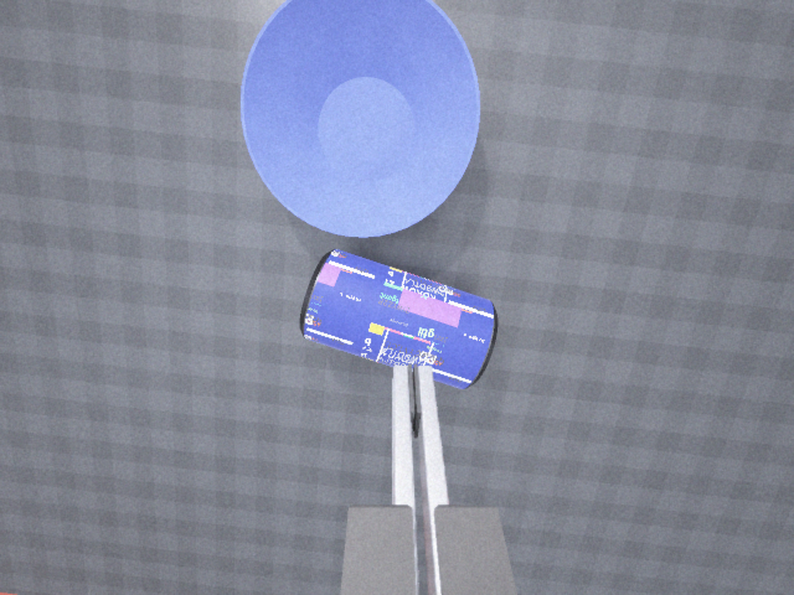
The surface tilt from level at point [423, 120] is 41°.
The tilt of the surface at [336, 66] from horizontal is 41°.
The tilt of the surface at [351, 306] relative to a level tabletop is 12°.
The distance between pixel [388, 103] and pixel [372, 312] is 14.6 cm.
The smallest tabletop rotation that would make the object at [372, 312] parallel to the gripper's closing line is 17°.
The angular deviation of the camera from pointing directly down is 13°.
